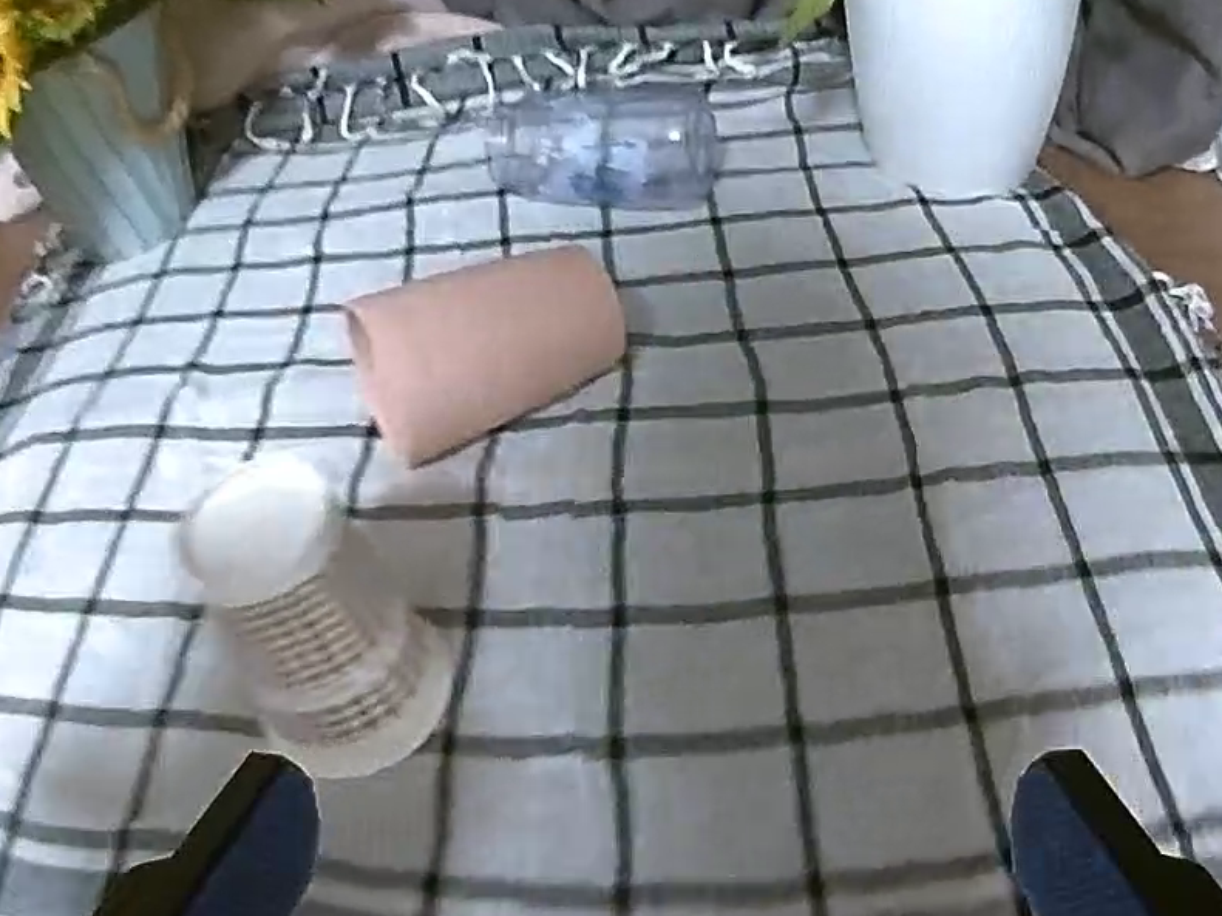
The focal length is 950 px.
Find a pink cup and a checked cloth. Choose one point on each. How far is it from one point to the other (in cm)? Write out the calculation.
Pink cup: pixel (473, 349), depth ~ 36.8 cm
Checked cloth: pixel (919, 495), depth ~ 36.5 cm
Gap across the image ~ 18.5 cm
Depth gap = 36.8 - 36.5 = 0.3 cm
Straight-line distance = sqrt(gap across the image**2 + depth gap**2) = sqrt(18.5**2 + 0.3**2) = 18.5 cm
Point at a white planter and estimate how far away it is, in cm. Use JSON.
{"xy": [961, 42], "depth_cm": 44.2}
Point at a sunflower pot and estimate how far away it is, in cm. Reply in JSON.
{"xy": [104, 153], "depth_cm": 51.0}
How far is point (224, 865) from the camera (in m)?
0.084
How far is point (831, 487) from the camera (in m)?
0.372
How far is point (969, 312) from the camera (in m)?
0.441
